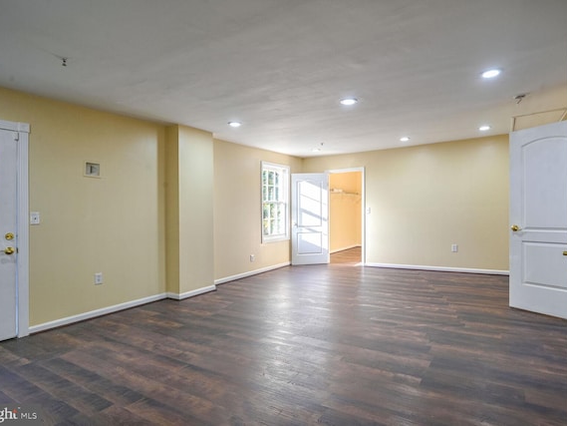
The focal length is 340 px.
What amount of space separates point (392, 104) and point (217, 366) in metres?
3.21

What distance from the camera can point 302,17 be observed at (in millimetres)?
2074

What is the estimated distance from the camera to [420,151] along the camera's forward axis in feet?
21.4

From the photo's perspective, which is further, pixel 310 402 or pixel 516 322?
pixel 516 322

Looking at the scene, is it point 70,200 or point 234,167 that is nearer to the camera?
point 70,200

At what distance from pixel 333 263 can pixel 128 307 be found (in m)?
4.46

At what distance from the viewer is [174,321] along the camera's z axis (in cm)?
383

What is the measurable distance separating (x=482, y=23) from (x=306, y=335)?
9.35ft

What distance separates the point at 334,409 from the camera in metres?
2.08

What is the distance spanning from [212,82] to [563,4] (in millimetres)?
2574

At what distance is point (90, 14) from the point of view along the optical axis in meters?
2.05

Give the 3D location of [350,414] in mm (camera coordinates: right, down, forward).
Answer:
(398, 1197, 2019)

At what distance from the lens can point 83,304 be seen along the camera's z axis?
3.94 m

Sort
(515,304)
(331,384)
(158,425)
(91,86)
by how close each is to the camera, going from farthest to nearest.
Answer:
(515,304) → (91,86) → (331,384) → (158,425)

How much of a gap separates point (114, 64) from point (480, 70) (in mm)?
3056

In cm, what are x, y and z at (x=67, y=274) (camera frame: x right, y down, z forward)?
(-237, 68, 380)

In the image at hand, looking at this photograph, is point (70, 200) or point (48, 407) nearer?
point (48, 407)

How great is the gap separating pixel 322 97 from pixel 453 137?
3.38 meters

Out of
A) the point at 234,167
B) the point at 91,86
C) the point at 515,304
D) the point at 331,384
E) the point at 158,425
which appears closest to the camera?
the point at 158,425

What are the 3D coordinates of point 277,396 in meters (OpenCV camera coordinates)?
(-0.04, 1.21, 2.24)

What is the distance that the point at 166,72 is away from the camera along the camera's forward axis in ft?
9.61

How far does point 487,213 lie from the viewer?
595 centimetres

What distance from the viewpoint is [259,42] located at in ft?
7.85
